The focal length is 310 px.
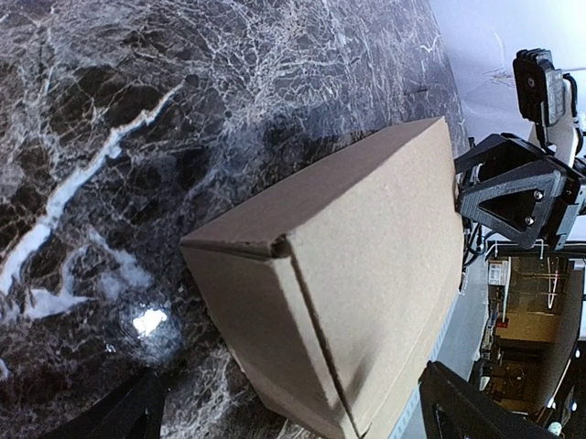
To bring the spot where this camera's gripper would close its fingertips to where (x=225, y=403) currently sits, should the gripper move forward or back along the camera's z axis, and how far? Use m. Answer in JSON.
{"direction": "forward", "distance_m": 0.025}

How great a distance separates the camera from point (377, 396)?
107mm

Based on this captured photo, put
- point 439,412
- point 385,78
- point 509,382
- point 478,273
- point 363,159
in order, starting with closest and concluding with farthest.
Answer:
1. point 439,412
2. point 363,159
3. point 385,78
4. point 478,273
5. point 509,382

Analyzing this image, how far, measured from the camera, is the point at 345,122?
18.8cm

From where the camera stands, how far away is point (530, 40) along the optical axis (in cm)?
40.8

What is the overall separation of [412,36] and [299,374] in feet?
1.266

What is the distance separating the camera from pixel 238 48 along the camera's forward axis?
12.5 centimetres

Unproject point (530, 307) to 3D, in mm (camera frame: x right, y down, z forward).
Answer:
(3143, 1112, 3063)

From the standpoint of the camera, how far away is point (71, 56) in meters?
0.074

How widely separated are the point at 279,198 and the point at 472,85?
641 mm

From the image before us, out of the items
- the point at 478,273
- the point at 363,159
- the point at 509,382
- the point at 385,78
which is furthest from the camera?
the point at 509,382

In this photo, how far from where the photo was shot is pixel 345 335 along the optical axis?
0.088 metres

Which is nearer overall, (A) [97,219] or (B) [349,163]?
(A) [97,219]

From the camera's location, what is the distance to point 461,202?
18.9 centimetres

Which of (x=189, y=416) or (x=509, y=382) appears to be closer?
(x=189, y=416)

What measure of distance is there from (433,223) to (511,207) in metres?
0.102

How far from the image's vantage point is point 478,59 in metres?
0.497

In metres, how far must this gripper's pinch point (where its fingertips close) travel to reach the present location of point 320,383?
0.014

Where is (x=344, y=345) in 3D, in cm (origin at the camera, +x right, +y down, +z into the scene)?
(1.8, 3.7, 8.8)

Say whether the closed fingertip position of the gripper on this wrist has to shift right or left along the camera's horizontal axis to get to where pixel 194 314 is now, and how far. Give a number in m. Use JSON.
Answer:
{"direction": "left", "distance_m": 0.036}

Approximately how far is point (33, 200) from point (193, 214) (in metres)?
0.057

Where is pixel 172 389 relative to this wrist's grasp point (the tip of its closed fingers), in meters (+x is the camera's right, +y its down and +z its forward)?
(-0.044, 0.009, 0.008)

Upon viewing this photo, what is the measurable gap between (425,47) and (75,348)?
1.535 ft

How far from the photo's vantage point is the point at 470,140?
588 mm

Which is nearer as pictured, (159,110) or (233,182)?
(159,110)

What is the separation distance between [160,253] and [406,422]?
327 millimetres

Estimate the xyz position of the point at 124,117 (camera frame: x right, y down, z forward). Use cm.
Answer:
(-5.3, -3.4, 9.0)
